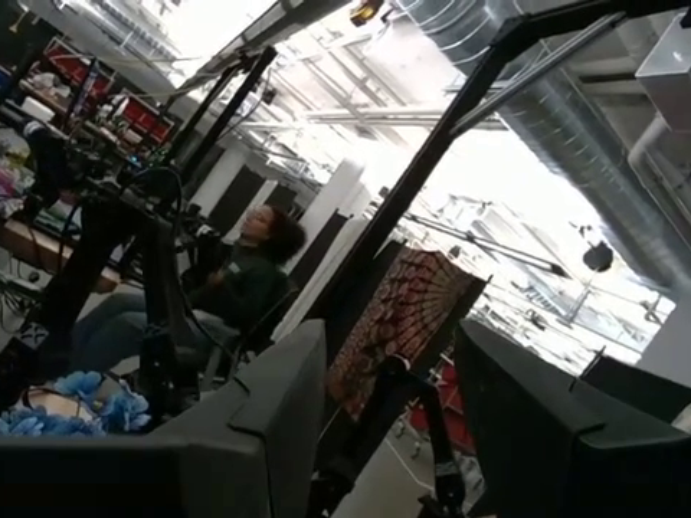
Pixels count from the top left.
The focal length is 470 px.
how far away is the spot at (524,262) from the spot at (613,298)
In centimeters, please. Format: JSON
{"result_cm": 74}
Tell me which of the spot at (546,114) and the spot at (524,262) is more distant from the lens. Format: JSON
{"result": "spot at (524,262)"}
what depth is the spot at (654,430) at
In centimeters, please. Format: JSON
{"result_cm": 6}
